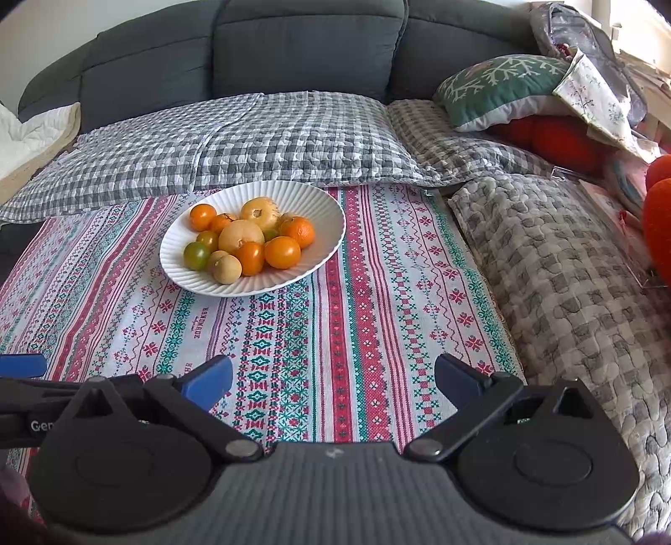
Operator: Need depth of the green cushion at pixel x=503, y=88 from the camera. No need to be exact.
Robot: The green cushion at pixel x=503, y=88 appears at a camera distance of 40 cm.
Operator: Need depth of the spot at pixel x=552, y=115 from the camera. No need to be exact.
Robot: The spot at pixel x=552, y=115 appears at a camera distance of 41 cm.
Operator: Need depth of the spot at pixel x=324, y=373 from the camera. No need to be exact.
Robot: The spot at pixel x=324, y=373 appears at a camera distance of 25 cm.
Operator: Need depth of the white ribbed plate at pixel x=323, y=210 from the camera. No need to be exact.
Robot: The white ribbed plate at pixel x=323, y=210 appears at a camera distance of 37 cm.
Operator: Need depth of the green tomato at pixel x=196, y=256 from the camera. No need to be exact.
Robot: The green tomato at pixel x=196, y=256 appears at a camera distance of 30 cm.
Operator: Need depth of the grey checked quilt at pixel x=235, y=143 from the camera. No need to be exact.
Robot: The grey checked quilt at pixel x=235, y=143 appears at a camera distance of 48 cm.
